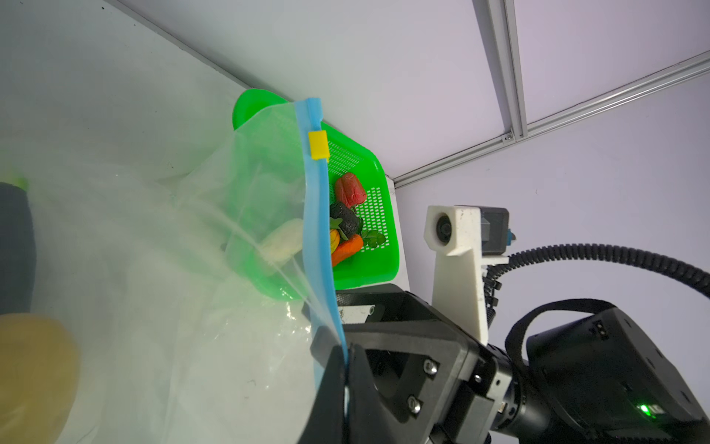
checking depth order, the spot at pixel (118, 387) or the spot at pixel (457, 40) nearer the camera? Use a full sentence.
In the comparison between the spot at pixel (118, 387) and the spot at pixel (457, 40), the closer to the camera is the spot at pixel (118, 387).

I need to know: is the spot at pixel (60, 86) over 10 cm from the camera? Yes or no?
Yes.

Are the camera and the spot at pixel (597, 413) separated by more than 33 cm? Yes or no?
No.

